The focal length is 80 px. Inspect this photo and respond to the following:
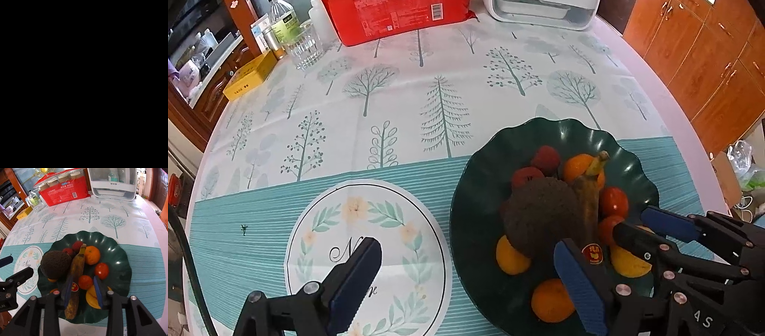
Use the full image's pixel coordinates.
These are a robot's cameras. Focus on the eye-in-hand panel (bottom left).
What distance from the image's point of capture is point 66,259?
155 mm

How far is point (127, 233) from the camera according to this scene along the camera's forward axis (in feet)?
0.755

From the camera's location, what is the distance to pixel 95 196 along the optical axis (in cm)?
39.9

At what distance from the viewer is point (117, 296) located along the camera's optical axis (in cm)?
6.5

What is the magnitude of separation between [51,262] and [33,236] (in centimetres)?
27.9

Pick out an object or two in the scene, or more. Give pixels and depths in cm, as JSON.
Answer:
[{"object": "plate", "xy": [121, 258], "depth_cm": 17.2}, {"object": "banana", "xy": [76, 271], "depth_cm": 15.4}, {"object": "avocado", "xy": [55, 263], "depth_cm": 14.3}, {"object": "tomato", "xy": [85, 281], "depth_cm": 14.4}]

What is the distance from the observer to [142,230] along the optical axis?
22.5cm

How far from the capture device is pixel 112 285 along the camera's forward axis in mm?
155

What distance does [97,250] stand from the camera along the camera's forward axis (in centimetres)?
18.1

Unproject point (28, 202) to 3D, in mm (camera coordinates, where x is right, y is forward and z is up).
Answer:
(-516, 494, 481)

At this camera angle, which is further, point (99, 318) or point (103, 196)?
point (103, 196)

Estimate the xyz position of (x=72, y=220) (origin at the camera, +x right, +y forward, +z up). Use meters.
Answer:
(-0.048, 0.308, 0.130)

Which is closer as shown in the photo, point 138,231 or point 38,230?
point 138,231

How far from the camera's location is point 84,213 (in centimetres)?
32.0

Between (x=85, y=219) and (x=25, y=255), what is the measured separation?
0.979 ft

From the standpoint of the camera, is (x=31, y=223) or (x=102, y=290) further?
(x=31, y=223)

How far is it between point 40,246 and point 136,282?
1.124 feet

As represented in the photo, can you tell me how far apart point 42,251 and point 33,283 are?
0.389 ft
